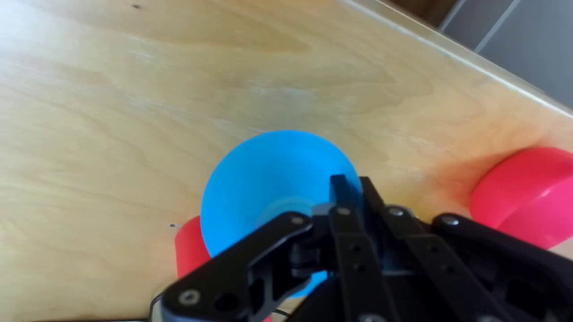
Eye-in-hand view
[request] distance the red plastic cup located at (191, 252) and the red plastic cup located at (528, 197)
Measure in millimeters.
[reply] About 251 mm
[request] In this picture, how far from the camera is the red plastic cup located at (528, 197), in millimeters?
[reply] About 243 mm
